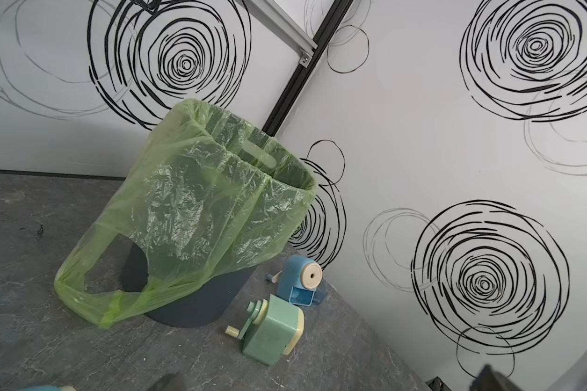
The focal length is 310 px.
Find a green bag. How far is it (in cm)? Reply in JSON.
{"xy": [215, 194], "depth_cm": 32.8}
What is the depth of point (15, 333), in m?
0.312
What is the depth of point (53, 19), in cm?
43.0
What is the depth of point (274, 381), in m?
0.458
